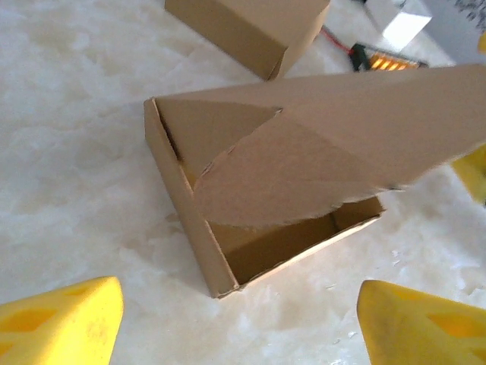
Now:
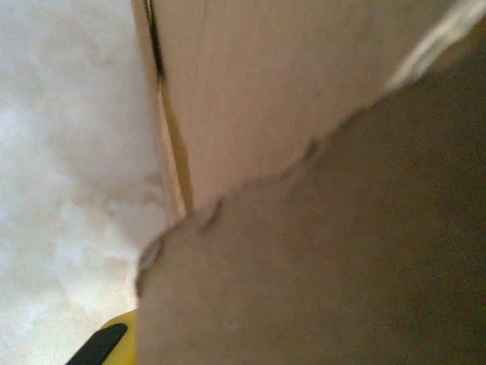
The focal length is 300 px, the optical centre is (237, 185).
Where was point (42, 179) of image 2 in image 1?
[101, 237]
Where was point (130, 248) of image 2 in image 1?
[171, 264]
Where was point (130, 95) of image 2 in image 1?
[139, 171]
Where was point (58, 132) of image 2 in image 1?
[102, 206]
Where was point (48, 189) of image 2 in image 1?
[107, 243]
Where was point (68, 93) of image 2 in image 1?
[101, 181]
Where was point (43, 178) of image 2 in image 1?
[102, 236]
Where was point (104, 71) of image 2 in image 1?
[118, 162]
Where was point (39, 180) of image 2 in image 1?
[100, 239]
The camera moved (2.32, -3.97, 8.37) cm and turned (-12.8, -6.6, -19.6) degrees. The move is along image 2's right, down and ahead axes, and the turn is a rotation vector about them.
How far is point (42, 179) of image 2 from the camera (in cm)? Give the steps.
Same point in image 1: (101, 237)
Lens distortion: small
Corrected for the turn = (101, 237) rotated by (12.8, 6.6, 19.6) degrees = (142, 129)
Parallax in x = 142 - 42 = 100 px
Pixels from centre = 142 - 237 = -95 px
Depth = (focal length * move right - pixels from centre * move ahead) / parallax = (300 * 2.32 - (-95) * 8.37) / 100 = (696 - (-795.15)) / 100 = 1491.15 / 100 = 14.9 cm
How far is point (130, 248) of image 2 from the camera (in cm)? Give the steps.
Same point in image 1: (171, 264)
Lens distortion: small
Corrected for the turn = (171, 264) rotated by (12.8, 6.6, 19.6) degrees = (197, 176)
Parallax in y = 176 - 248 = -72 px
Pixels from centre = 176 - 185 = -9 px
Depth = (focal length * move down - pixels from centre * move ahead) / parallax = (300 * (-3.97) - (-9) * 8.37) / (-72) = (-1191 - (-75.33)) / (-72) = -1115.67 / (-72) = 15.5 cm
